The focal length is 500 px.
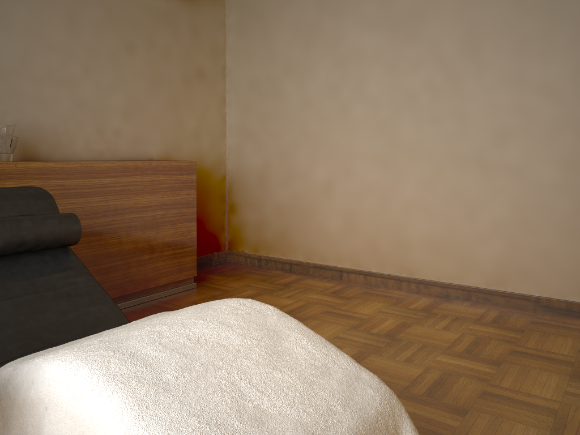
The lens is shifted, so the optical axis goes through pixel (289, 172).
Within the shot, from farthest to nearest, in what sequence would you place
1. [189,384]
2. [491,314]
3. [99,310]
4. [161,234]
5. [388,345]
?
[161,234] → [491,314] → [388,345] → [99,310] → [189,384]

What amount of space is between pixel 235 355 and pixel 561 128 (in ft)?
8.29

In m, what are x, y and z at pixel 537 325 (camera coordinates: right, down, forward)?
(1.36, 0.84, 2.75)

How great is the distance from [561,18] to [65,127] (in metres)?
3.05

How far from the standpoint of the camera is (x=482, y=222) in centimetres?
316

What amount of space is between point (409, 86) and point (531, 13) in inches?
33.0

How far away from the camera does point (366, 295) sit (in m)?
3.33

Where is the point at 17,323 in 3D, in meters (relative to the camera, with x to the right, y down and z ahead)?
(-0.86, 0.47, 1.58)

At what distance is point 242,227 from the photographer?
431 centimetres

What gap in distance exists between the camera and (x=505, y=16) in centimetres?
305

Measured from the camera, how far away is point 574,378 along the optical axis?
2.09 metres

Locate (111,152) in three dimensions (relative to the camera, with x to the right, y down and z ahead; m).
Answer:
(-1.23, -0.14, 3.44)

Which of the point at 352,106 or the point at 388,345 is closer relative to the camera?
the point at 388,345

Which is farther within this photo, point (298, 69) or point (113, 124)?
point (298, 69)

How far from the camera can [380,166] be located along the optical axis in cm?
355

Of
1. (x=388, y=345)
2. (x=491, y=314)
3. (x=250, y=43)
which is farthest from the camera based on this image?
(x=250, y=43)

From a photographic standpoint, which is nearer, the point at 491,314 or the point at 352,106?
the point at 491,314

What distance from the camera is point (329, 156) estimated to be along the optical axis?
149 inches

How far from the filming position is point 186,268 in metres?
3.43

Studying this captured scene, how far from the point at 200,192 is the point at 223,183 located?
0.29m

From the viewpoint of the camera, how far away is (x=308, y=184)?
3.90 meters

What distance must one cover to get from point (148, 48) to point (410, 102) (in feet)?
6.34

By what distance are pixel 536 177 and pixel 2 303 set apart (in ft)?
9.11
